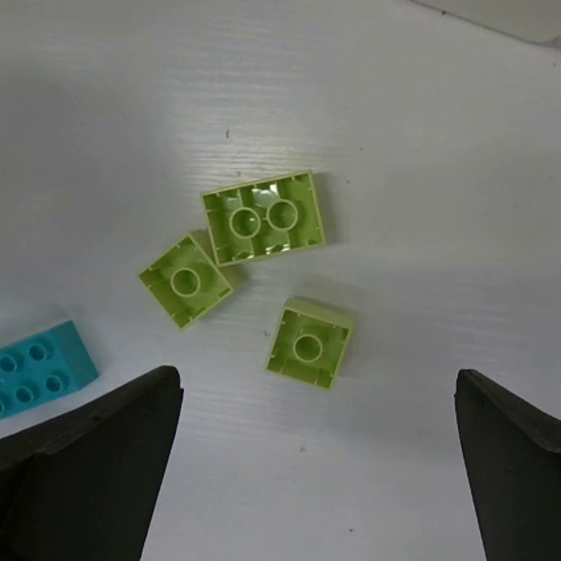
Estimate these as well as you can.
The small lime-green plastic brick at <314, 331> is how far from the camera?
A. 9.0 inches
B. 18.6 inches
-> A
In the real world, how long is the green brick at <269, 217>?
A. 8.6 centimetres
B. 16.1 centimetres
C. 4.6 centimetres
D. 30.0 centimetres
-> C
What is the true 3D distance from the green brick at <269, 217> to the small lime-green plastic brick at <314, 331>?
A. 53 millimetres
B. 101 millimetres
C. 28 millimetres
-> A
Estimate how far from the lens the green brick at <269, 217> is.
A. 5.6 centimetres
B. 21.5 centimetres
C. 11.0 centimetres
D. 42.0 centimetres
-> B
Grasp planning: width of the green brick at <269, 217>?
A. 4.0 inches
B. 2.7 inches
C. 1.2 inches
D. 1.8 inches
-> C
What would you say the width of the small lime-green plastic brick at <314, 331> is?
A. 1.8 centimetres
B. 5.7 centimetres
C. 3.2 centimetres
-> C
